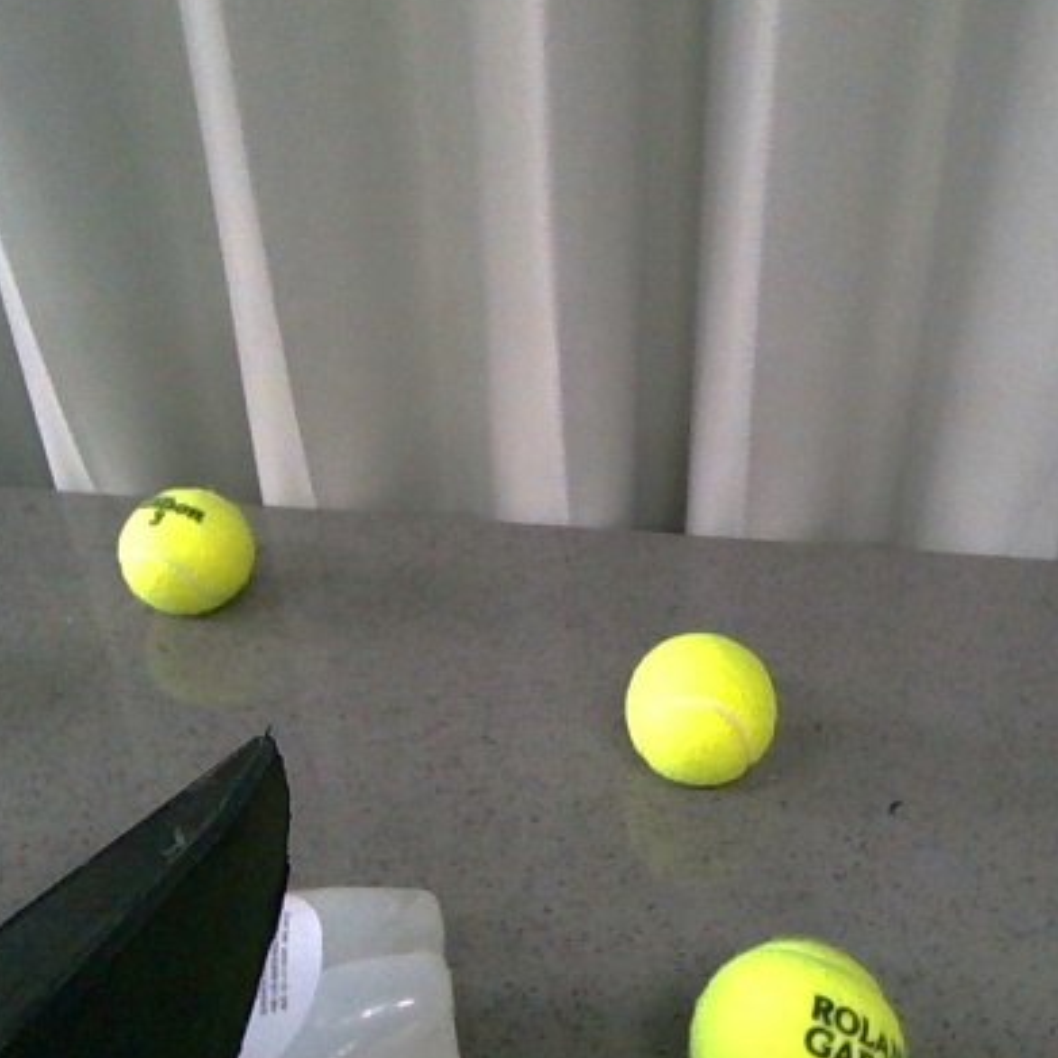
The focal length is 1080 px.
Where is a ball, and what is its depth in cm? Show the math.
Position in the image: (796, 1032)
Opposite edges: (691, 1053), (905, 1053)
Size in the image = 905 − 691 = 214 px
Real size ≈ 6.5 cm
Depth = focal length × real size / size in the image = 1080 × 6.5 / 214 = 32.8 cm
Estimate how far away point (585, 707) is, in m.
0.544
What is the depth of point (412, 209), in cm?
62.9
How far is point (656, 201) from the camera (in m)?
0.620
